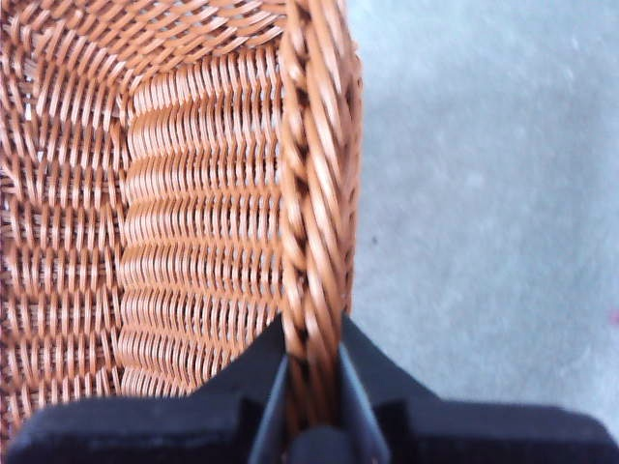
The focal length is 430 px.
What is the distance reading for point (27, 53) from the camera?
0.228 m

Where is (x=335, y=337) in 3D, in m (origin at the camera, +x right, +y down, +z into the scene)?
(0.004, 0.025, 0.103)

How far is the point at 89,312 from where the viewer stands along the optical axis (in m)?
0.248

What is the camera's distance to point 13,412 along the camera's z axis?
0.224 meters

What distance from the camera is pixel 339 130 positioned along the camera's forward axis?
0.104 metres

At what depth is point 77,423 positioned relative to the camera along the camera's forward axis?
0.053 meters

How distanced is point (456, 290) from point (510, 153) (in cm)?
10.6

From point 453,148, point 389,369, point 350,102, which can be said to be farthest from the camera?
point 453,148

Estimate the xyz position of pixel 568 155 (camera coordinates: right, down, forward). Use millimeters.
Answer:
(171, -51, 299)

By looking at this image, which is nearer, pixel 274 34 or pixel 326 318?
pixel 326 318

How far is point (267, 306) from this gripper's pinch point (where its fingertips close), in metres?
0.060

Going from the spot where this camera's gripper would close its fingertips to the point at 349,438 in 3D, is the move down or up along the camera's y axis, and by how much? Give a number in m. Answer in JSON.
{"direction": "down", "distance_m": 0.018}

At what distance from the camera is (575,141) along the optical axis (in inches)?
11.79

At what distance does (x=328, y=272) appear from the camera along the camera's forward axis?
10.1cm

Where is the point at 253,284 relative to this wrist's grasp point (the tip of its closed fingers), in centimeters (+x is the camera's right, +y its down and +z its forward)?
(-2.8, -0.2, 6.1)

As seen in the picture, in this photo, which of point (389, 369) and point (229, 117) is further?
point (229, 117)

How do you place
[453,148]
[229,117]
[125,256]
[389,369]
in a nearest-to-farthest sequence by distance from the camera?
1. [389,369]
2. [229,117]
3. [125,256]
4. [453,148]

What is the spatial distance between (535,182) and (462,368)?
0.136 metres

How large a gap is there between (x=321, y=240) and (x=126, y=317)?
19.0 cm

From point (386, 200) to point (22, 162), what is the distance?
0.232m

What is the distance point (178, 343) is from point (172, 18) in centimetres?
15.7

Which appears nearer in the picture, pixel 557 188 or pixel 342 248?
pixel 342 248

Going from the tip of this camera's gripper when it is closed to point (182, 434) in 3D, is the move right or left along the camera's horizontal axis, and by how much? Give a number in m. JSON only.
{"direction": "left", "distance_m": 0.016}

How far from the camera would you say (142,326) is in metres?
0.240

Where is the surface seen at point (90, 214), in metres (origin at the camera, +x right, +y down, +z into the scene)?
(-0.130, -0.009, 0.251)

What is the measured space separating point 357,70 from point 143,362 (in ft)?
0.637

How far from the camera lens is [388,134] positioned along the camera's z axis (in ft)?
1.146
